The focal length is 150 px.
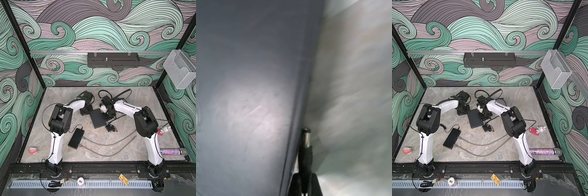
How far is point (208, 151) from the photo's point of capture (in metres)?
0.10

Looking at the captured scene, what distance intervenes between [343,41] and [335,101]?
0.03 m

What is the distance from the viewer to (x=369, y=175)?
93 millimetres

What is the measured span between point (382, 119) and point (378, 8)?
5.3 cm

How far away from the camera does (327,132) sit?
90mm

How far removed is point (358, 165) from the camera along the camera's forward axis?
0.09 meters

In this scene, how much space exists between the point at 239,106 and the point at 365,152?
0.254 feet

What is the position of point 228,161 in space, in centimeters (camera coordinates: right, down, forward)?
(-4.1, 3.7, 9.8)

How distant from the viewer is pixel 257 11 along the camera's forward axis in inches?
2.72

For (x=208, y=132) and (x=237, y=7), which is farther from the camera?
(x=208, y=132)

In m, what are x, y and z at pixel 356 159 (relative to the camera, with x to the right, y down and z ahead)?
(0.039, 0.035, 0.091)

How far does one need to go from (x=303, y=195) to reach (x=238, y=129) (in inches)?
1.99

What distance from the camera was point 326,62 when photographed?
0.08 m

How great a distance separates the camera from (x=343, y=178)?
97 millimetres

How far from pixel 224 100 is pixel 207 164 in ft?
0.15

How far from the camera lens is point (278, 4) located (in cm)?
6.8

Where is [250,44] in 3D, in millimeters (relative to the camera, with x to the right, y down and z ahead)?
(-20, -24, 73)

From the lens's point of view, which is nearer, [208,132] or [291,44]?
[291,44]

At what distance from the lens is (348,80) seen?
7.8 centimetres

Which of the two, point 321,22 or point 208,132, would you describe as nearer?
point 321,22

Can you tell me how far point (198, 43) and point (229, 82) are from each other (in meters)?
0.02
